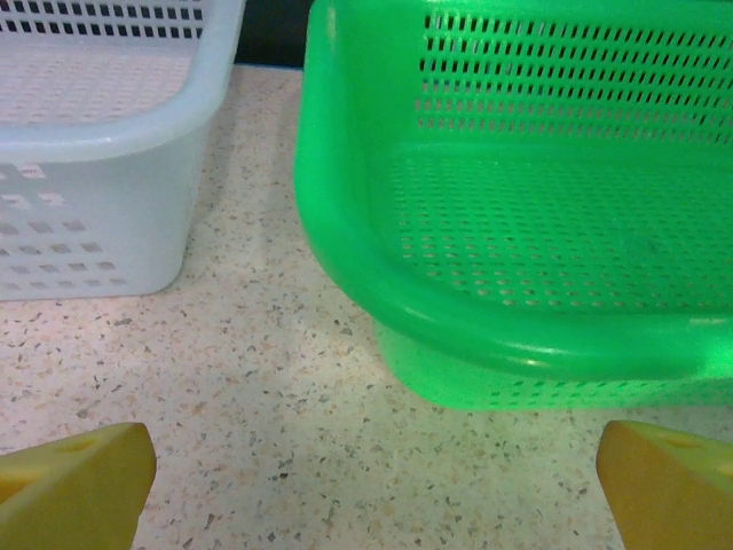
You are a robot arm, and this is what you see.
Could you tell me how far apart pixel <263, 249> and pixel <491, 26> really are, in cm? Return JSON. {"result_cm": 19}
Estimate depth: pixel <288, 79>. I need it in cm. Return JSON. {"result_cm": 38}
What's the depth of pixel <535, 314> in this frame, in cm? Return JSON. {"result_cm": 10}
